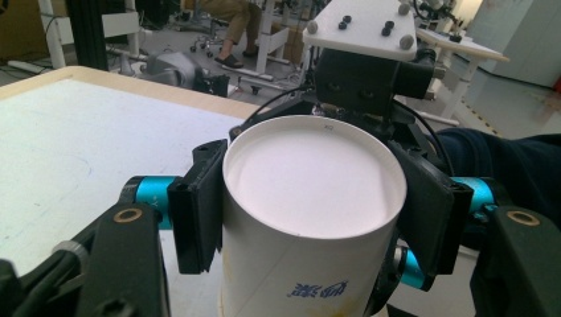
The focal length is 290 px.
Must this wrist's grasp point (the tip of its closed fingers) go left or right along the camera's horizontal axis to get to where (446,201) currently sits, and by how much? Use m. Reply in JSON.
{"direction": "right", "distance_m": 0.032}

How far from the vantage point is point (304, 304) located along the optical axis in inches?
3.14

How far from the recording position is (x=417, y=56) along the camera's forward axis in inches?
5.78

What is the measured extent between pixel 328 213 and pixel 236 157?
0.035 m

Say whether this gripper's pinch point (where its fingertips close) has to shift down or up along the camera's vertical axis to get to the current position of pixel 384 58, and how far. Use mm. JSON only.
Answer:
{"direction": "up", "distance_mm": 57}

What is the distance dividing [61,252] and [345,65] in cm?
13.7

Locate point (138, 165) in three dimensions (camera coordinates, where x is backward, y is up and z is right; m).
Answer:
(-0.334, -0.008, -0.166)

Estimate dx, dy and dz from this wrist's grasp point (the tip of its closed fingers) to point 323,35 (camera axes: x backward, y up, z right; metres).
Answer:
(-0.028, 0.069, 0.012)

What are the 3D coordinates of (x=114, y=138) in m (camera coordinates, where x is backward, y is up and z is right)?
(-0.372, 0.027, -0.216)

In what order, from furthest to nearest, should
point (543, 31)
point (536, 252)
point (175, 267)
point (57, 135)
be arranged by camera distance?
point (543, 31)
point (57, 135)
point (175, 267)
point (536, 252)

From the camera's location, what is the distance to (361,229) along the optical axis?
0.075 meters

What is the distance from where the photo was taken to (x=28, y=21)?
196.9 centimetres

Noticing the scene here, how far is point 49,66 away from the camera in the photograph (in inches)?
77.30

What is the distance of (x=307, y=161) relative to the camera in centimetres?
9.4

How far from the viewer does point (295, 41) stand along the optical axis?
3.131m

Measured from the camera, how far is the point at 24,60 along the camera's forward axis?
6.584ft

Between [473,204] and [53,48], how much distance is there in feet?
7.720

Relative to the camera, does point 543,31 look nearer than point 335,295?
No

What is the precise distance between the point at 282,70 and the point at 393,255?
2972mm

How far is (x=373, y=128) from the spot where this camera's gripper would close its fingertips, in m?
0.069

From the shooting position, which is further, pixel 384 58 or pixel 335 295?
pixel 384 58

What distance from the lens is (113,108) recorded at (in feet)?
1.430

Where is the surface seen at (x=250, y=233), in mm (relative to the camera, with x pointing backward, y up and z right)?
(-76, -20, -8)

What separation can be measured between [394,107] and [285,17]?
10.643 feet

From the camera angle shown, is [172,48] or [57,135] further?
[172,48]

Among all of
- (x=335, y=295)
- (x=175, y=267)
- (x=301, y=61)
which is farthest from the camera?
(x=301, y=61)

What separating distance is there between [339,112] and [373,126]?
0.022m
